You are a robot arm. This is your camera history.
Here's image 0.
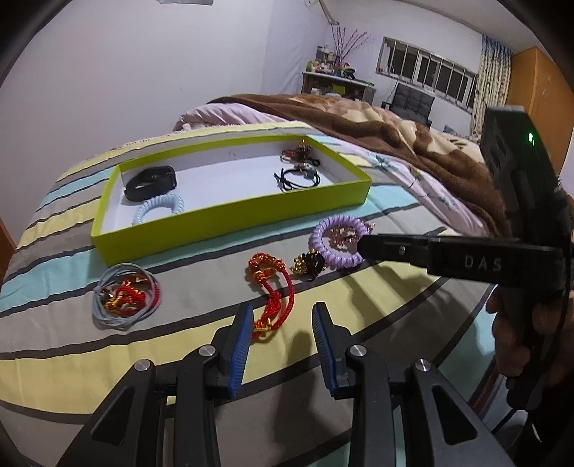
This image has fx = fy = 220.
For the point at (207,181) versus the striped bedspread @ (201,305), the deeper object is the point at (207,181).
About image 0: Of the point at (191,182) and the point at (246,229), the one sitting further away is the point at (191,182).
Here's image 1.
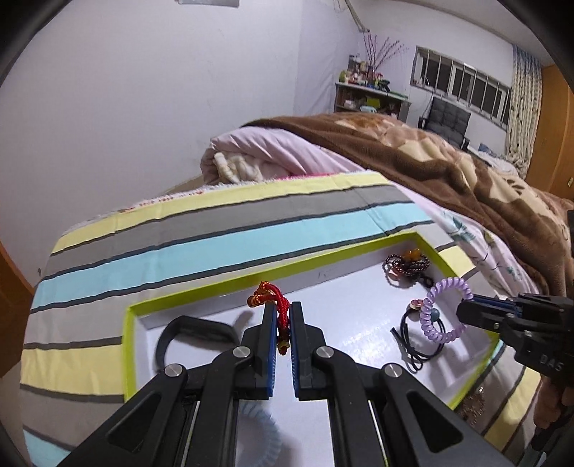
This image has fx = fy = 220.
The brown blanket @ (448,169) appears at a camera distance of 0.491 m.
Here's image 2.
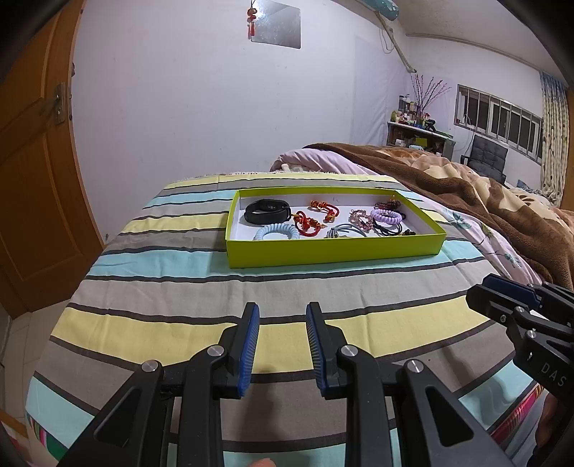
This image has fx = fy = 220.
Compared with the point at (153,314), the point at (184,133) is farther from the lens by 0.873 m.
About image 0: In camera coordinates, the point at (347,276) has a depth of 0.169 m.
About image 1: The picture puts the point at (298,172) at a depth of 0.476 m.
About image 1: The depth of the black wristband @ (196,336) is 0.149 m.
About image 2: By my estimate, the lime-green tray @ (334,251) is 0.228 m from the camera.
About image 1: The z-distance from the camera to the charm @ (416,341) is 0.152 m.
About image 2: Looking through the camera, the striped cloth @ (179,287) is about 0.203 m away.
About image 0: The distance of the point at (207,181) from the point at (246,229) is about 0.098 m.
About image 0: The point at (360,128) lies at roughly 0.621 m from the camera.
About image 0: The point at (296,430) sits 0.089 m from the camera.
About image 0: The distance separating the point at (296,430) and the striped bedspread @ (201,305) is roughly 0.098 m.
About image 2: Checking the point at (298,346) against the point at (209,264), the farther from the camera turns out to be the point at (209,264).
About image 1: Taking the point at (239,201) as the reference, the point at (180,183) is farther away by 0.864 m.
